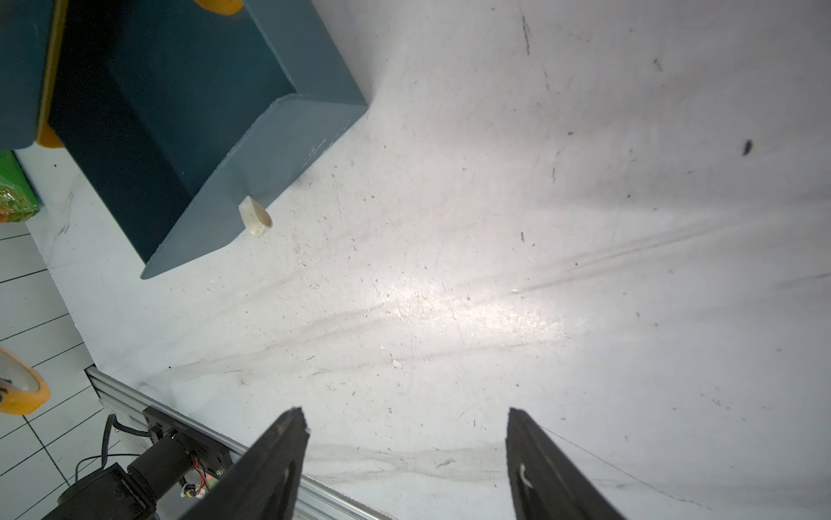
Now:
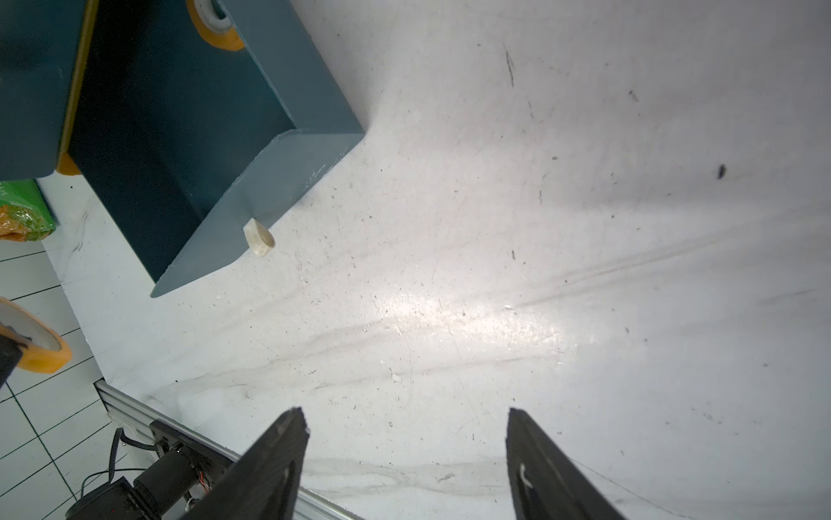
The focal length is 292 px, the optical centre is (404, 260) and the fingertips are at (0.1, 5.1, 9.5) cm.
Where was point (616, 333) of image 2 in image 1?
[627, 317]
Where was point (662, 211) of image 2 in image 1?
[681, 191]
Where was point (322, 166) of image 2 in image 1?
[322, 141]
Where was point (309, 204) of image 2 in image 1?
[308, 183]
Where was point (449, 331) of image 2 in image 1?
[452, 315]
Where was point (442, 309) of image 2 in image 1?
[446, 293]
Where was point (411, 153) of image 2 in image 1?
[417, 128]
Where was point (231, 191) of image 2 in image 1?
[225, 163]
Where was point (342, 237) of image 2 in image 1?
[342, 218]
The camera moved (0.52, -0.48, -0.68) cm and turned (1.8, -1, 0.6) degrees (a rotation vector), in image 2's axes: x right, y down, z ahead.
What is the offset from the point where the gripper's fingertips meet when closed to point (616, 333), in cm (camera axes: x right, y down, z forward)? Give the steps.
Match in image 1: (627, 317)
Lens distortion: small
Without the rotation = (627, 317) rotated by (-1.8, 1, -0.6) degrees = (637, 325)
Disparity in x = 637 − 616 = 21 px
Pixels from centre = 637 − 404 = 233 px
Depth = (focal length × move right − pixels from centre × move ahead) ÷ disparity = (292 × 0.52 − 233 × (-0.68)) ÷ 21 = (151.84 − (-158.44)) ÷ 21 = 310.28 ÷ 21 = 14.8 cm
Right of the camera ≈ 10.8 cm
Down from the camera ≈ 3.5 cm
From the fingertips = (right, down, depth) − fingertips = (10.8, 3.5, 14.8) − (0.1, 5.1, 9.5) = (10.7, -1.6, 5.3) cm
Between the fingers? no
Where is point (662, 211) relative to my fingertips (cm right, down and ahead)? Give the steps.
Match in image 1: (681, 191)
Lens distortion: small
Without the rotation = (681, 191) rotated by (-1.8, 1, -0.6) degrees = (688, 197)
Disparity in x = 688 − 662 = 26 px
Pixels from centre = 688 − 404 = 284 px
Depth = (focal length × move right − pixels from centre × move ahead) ÷ disparity = (292 × 0.52 − 284 × (-0.68)) ÷ 26 = (151.84 − (-193.12)) ÷ 26 = 344.96 ÷ 26 = 13.3 cm
Right of the camera = (x − centre x) × depth ÷ focal length = (662 − 404) × 13.3 ÷ 292 = 11.8 cm
Down from the camera = (y − centre y) × depth ÷ focal length = (211 − 260) × 13.3 ÷ 292 = -2.2 cm
From the fingertips = (right, down, depth) − fingertips = (11.8, -2.2, 13.3) − (0.1, 5.1, 9.5) = (11.7, -7.3, 3.8) cm
Between the fingers? no
